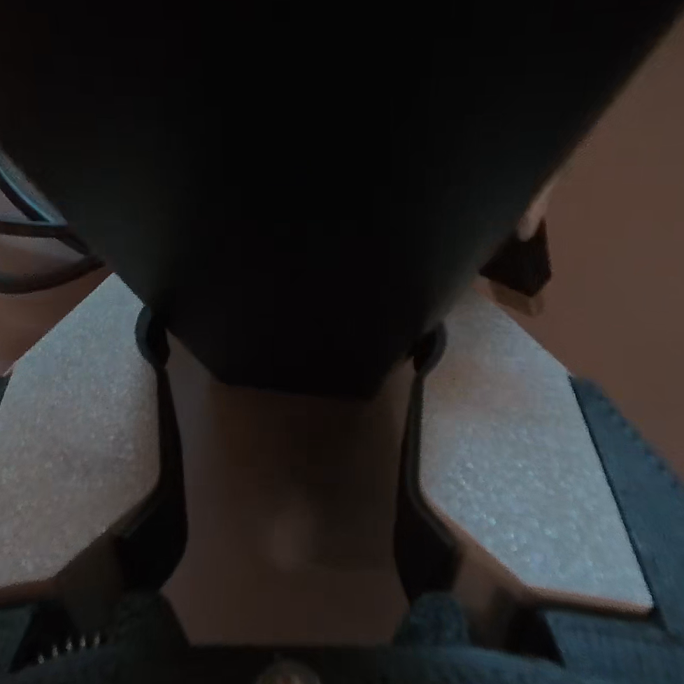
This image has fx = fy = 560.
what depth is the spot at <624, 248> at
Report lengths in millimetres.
182 millimetres

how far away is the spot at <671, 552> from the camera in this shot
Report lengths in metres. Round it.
0.07 metres

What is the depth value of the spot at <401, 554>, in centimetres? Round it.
8 centimetres

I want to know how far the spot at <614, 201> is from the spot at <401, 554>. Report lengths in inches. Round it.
6 inches

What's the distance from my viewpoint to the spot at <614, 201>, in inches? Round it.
7 inches

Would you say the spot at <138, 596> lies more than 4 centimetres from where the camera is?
Yes

